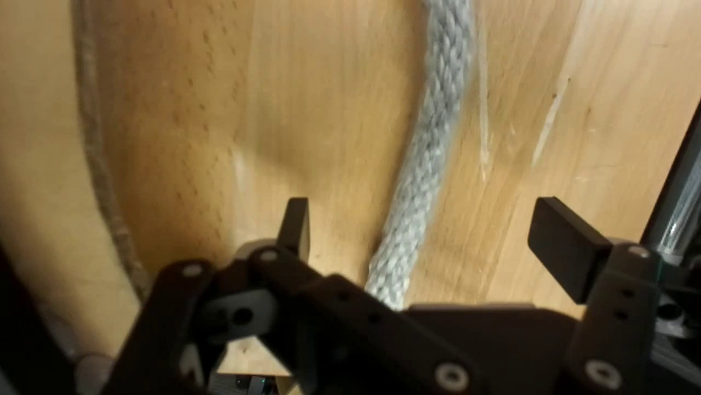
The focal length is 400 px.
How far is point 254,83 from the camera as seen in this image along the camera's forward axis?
0.15 metres

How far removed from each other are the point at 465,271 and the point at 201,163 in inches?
5.18

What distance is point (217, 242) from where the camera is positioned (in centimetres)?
17.3

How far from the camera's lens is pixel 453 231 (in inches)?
7.47

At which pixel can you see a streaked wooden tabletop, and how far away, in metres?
[329,137], 0.166 metres

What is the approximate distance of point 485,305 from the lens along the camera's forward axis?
0.10m

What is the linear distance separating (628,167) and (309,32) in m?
0.16

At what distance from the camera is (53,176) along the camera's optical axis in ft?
0.34

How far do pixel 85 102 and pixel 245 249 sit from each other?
0.281 ft

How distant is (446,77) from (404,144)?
3.3 cm

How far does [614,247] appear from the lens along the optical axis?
121mm

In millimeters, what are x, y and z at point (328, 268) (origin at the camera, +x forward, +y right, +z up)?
(186, -11, -32)

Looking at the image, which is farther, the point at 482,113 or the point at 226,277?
the point at 482,113

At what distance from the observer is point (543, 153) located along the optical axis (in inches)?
7.24

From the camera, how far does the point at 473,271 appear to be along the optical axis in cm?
19.9

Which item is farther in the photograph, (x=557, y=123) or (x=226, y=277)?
(x=557, y=123)

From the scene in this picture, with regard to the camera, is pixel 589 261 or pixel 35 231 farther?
pixel 589 261

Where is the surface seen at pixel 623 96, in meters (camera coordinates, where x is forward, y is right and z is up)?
(0.181, 0.122, 0.046)

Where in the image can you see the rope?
[442, 98]
